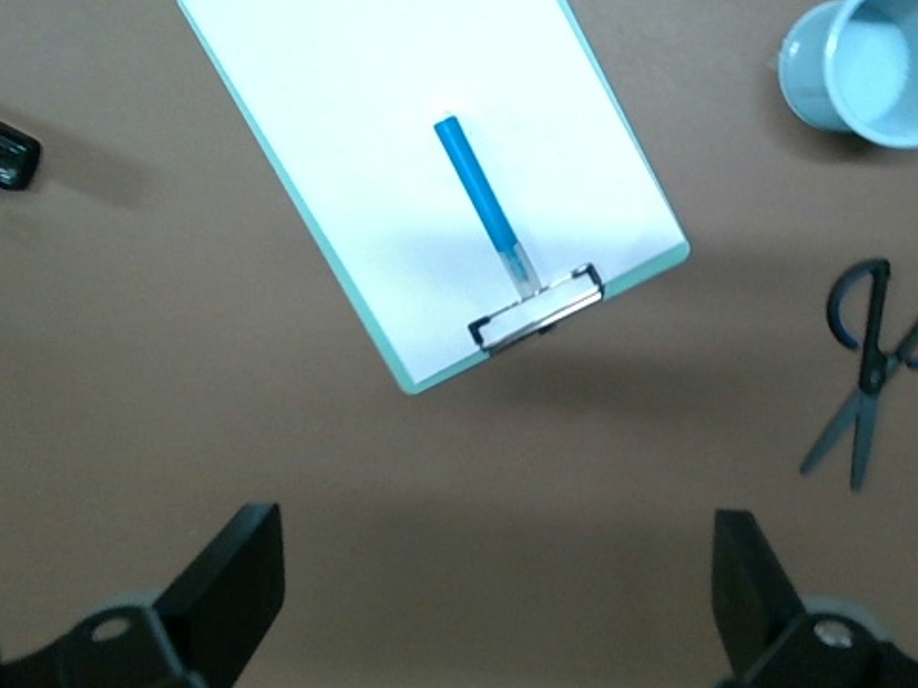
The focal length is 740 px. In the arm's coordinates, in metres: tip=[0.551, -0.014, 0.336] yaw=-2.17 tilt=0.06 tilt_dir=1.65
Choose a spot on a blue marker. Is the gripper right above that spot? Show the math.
Blue marker: at (448, 129)
Going straight down, the gripper lands at: (554, 273)
Offset right in the picture ≈ -0.065 m
Offset up in the picture ≈ 0.096 m
Picture right, in the arm's axes = (cos(yaw), sin(yaw)) = (cos(-2.17), sin(-2.17)) = (-0.564, -0.826)
Picture up, in the arm's axes = (-sin(yaw), cos(yaw)) = (0.826, -0.564)
Move = offset right · picture right + offset up · picture up = -0.065 · (-0.564, -0.826) + 0.096 · (0.826, -0.564) = (0.116, 0.000) m
New position = tip + move = (0.551, -0.014) + (0.116, 0.000) = (0.667, -0.014) m
Length of the move = √(0.116² + 0.000²) = 0.116 m
Lined up (within 0.02 m)? 0.116 ≥ 0.02, so no
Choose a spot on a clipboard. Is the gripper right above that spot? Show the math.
Clipboard: at (403, 10)
Going straight down, the gripper lands at: (554, 273)
Offset right in the picture ≈ -0.095 m
Offset up in the picture ≈ 0.173 m
Picture right, in the arm's axes = (cos(yaw), sin(yaw)) = (cos(-2.17), sin(-2.17)) = (-0.564, -0.826)
Picture up, in the arm's axes = (-sin(yaw), cos(yaw)) = (0.826, -0.564)
Move = offset right · picture right + offset up · picture up = -0.095 · (-0.564, -0.826) + 0.173 · (0.826, -0.564) = (0.196, -0.019) m
New position = tip + move = (0.551, -0.014) + (0.196, -0.019) = (0.747, -0.033) m
Length of the move = √(0.196² + (-0.019)²) = 0.197 m
Lined up (within 0.02 m)? 0.197 ≥ 0.02, so no
